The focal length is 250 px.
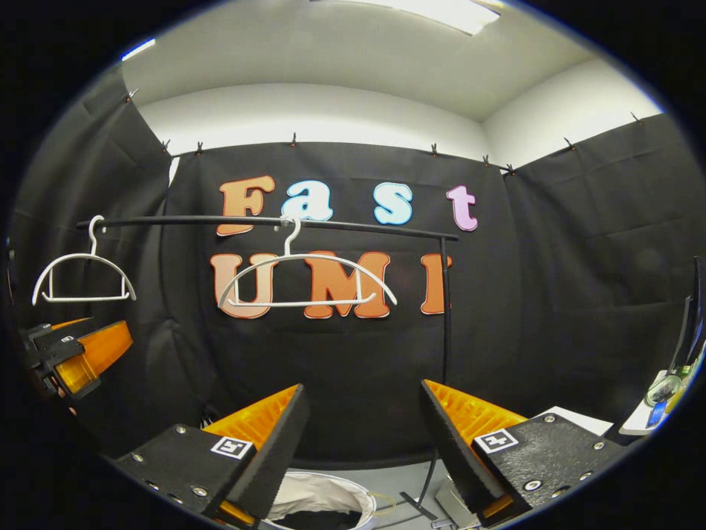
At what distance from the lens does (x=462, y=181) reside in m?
1.262

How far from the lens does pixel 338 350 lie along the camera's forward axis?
1.004 m

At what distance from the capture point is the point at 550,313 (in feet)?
3.204

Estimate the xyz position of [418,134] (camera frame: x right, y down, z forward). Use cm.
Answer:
(54.4, -124.4, 170.5)

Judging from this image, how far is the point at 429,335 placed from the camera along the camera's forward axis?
1070 millimetres

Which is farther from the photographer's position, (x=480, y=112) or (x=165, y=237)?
(x=480, y=112)

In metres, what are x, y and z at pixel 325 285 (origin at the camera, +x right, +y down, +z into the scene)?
(-0.121, 0.102, 1.062)

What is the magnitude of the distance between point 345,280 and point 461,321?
63.6 centimetres

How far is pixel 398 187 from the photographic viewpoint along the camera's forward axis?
119.9cm

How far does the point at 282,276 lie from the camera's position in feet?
3.420

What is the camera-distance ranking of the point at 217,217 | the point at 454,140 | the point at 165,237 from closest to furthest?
the point at 217,217 → the point at 165,237 → the point at 454,140

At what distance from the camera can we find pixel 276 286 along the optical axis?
40.55 inches

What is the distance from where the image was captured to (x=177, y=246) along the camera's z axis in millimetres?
933

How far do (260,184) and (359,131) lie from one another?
1.023m

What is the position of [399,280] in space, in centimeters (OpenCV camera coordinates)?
(21.4, 7.9, 110.2)

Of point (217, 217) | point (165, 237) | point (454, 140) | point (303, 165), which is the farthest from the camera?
point (454, 140)

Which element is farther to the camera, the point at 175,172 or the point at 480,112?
the point at 480,112

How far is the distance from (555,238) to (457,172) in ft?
2.397

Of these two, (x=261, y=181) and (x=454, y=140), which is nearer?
(x=261, y=181)

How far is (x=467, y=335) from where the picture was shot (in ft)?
3.602

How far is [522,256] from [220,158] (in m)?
1.866

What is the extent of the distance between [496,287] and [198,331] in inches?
60.62

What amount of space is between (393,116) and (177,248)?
1.969 m
